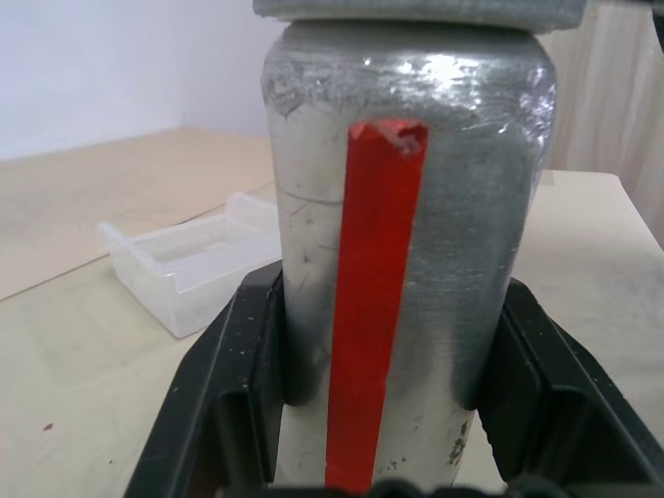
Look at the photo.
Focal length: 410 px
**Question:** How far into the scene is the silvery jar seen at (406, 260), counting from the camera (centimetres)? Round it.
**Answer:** About 6 cm from the camera.

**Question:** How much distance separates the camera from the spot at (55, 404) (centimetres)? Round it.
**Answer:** Somewhere near 18 cm.

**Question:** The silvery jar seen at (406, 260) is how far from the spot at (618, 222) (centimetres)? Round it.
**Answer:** roughly 45 cm

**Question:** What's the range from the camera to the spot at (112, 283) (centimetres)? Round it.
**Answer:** 27 cm or so.

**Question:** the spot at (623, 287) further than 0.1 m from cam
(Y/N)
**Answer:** Y.

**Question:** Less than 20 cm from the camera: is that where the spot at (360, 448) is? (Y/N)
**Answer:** Y.

